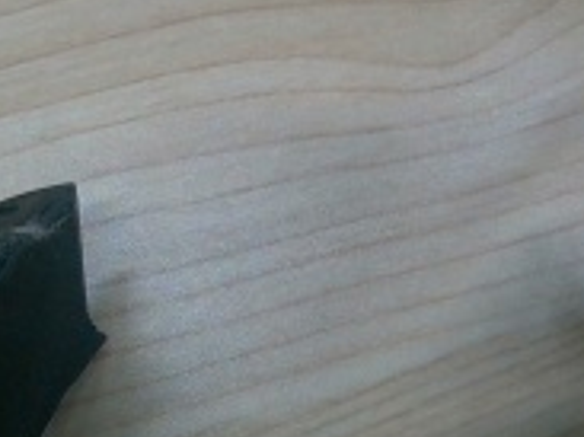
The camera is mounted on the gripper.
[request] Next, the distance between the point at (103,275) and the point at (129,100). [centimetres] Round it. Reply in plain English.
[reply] The point at (129,100) lies at a distance from the point at (103,275) of about 3 cm.
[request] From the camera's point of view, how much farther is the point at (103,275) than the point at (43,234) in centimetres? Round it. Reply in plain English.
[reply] The point at (103,275) is more remote from the camera than the point at (43,234) by 3 cm.
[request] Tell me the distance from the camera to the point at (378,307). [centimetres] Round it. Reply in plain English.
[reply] The distance from the camera to the point at (378,307) is 11 cm.
